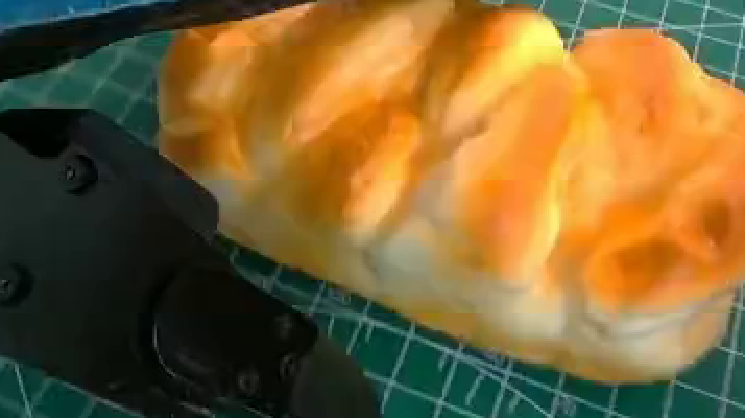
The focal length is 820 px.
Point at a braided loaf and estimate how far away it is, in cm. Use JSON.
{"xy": [485, 172], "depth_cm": 12.5}
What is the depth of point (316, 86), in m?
0.132
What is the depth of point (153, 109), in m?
0.177
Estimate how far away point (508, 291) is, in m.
0.125
